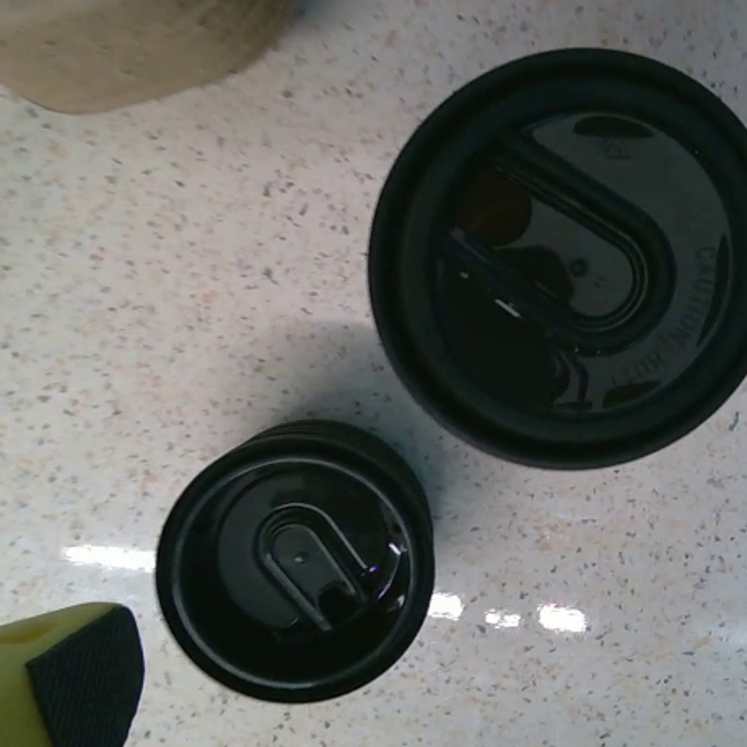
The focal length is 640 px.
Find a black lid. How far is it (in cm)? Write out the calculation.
Pixel: (575, 269)
Edge pixels: (576, 51), (576, 467)
Size in the image = 467 - 51 = 416 px
Actual size ~ 8.5 cm
Depth = focal length * actual size / size in the image = 640 * 8.5 / 416 = 13.1 cm
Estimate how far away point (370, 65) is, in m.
0.24
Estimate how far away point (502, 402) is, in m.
0.13
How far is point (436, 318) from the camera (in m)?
0.13
